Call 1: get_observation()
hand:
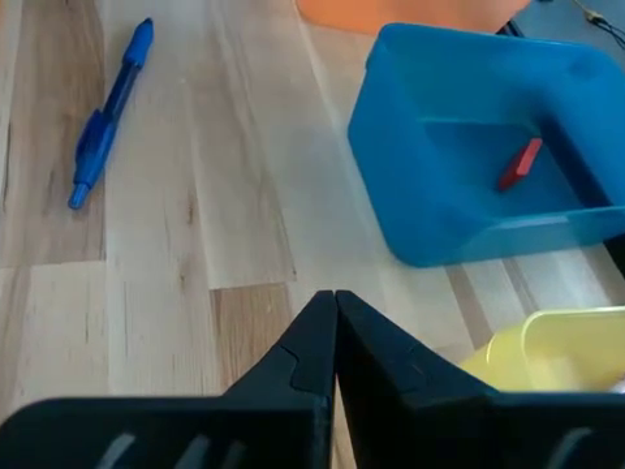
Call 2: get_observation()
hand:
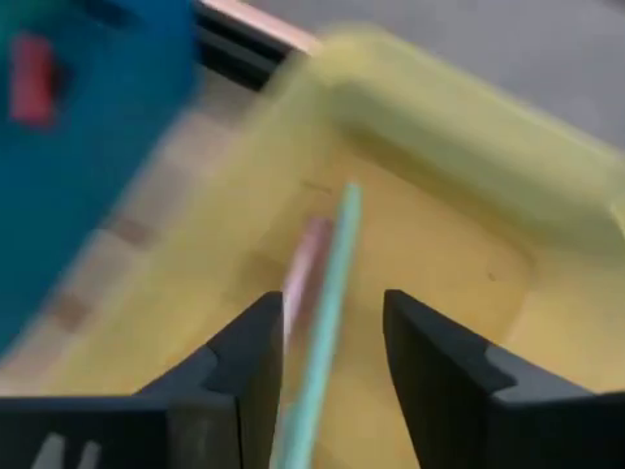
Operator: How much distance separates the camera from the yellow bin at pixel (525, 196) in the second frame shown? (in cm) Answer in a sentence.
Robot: The distance from the camera to the yellow bin at pixel (525, 196) in the second frame shown is 17.1cm.
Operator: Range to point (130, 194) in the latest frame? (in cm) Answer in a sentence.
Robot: The distance from the camera to point (130, 194) in the latest frame is 19.1cm.
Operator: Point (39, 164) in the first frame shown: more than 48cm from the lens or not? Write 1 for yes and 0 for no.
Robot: 0
